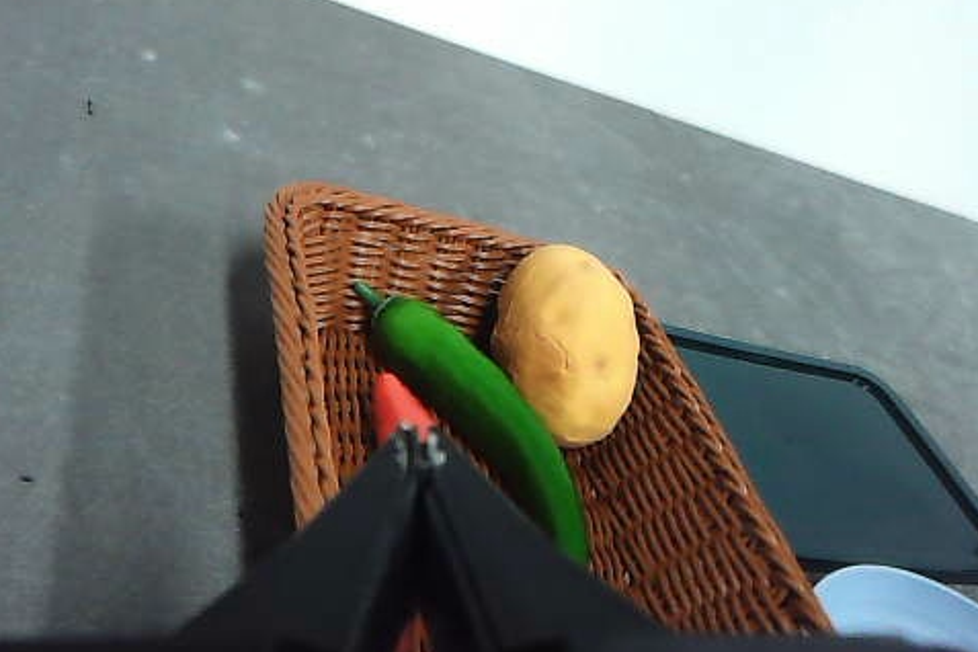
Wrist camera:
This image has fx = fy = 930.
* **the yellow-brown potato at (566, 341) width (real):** 0.07 m
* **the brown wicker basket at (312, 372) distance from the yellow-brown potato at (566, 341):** 0.13 m
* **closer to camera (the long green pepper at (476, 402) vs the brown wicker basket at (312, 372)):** the brown wicker basket
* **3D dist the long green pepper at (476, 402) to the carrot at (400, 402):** 0.04 m
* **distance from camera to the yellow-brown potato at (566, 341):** 0.39 m
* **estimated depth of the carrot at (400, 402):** 0.36 m
